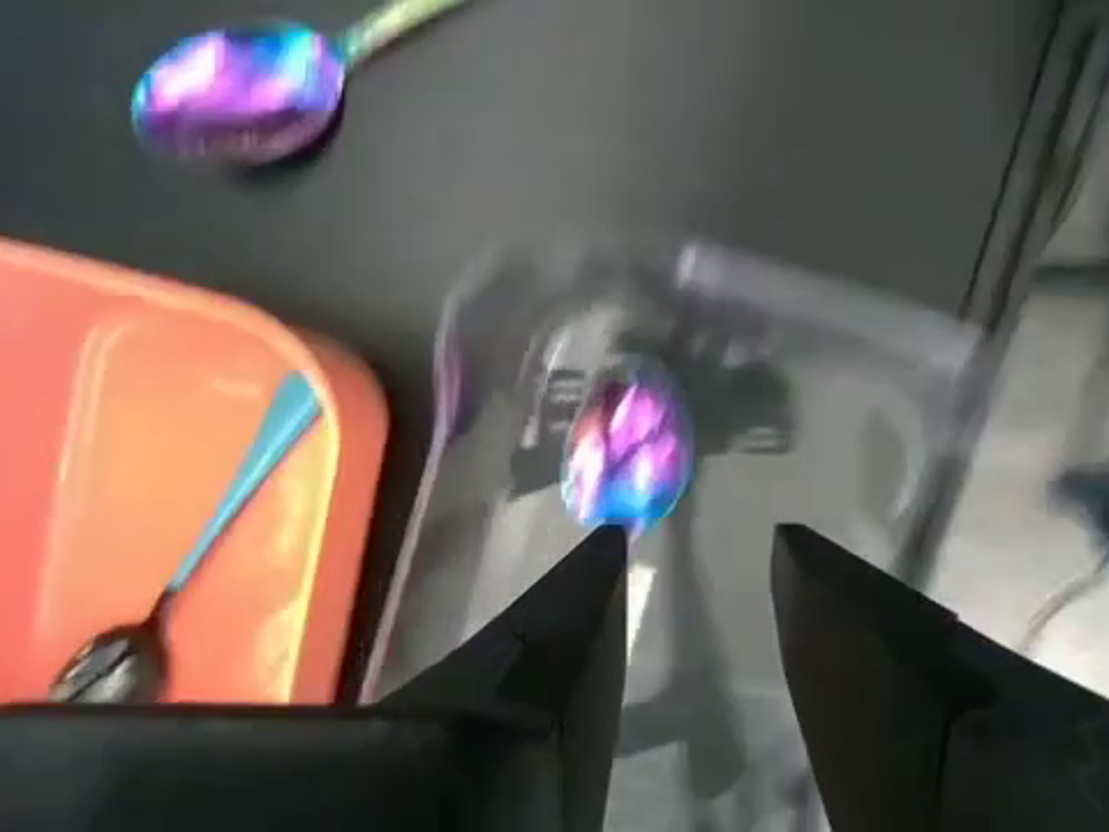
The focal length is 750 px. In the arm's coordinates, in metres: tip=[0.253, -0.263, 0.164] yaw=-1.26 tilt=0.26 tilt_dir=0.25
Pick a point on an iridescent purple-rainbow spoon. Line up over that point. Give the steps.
Iridescent purple-rainbow spoon: at (622, 454)
Spot straight below the gripper: (652, 439)
Gap right in the image ≈ -0.010 m
Gap up in the image ≈ -0.005 m
Image right, in the arm's axes = (cos(yaw), sin(yaw)) = (cos(-1.26), sin(-1.26)) = (0.306, -0.952)
Image up, in the arm's axes = (-sin(yaw), cos(yaw)) = (0.952, 0.306)
Move = gap right * image right + gap up * image up = -0.010 * (0.306, -0.952) + (-0.005) * (0.952, 0.306) = (-0.008, 0.008) m
Goal = tip + move = (0.253, -0.263) + (-0.008, 0.008) = (0.245, -0.255) m
Length of the move = sqrt((-0.008)^2 + 0.008^2) = 0.011 m
Already lined up (within 0.02 m)? 0.011 < 0.02, so yes
